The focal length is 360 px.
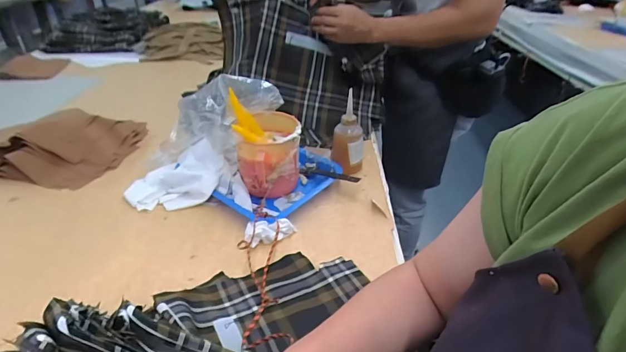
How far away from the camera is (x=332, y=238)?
1.934 feet

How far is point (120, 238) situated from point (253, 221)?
0.222 meters

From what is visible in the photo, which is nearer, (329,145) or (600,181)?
(600,181)

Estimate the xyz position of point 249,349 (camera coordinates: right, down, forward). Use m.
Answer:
(-0.071, 0.194, 0.408)

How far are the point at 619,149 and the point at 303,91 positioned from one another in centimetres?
69.8

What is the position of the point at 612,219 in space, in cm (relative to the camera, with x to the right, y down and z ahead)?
(15.6, 2.3, 18.9)

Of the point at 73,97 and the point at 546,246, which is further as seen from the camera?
the point at 73,97

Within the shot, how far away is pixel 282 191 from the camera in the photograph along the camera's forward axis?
68.3 cm

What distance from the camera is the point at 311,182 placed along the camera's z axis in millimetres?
708

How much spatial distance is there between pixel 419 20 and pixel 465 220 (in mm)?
550

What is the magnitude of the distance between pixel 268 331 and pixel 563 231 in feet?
1.111

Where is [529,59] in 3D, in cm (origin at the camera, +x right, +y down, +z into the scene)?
(118.8, -63.6, 199.5)

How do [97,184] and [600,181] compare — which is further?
[97,184]

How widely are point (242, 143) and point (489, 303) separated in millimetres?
461

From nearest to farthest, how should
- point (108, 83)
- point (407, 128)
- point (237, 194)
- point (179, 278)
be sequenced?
point (179, 278) → point (237, 194) → point (407, 128) → point (108, 83)

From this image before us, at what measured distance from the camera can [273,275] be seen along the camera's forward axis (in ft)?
1.731

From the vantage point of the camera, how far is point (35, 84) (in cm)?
129.5

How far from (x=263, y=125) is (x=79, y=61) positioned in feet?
3.310

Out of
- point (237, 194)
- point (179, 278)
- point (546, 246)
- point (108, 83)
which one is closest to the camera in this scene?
point (546, 246)

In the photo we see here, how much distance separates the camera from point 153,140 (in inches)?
33.58

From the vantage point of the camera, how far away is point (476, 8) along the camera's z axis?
67.5 centimetres

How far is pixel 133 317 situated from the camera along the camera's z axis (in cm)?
39.6

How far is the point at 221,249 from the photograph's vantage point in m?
0.575
